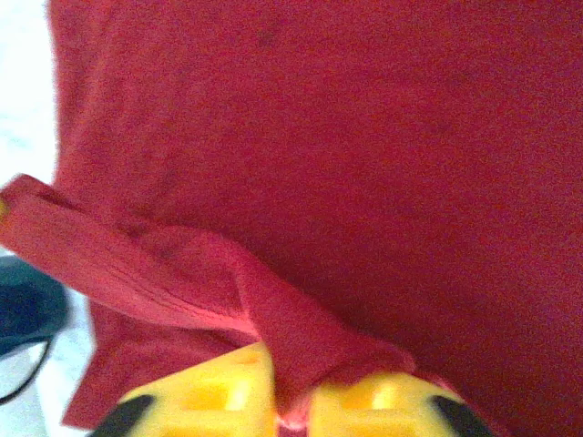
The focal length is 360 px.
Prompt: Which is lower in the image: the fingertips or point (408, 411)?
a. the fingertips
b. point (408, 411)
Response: b.

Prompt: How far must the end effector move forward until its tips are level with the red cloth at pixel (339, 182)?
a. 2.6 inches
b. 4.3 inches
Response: a.

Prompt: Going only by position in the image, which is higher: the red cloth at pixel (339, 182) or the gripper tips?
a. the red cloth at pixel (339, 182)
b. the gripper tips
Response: a.

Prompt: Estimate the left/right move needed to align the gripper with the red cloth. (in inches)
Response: Right 0.7 inches

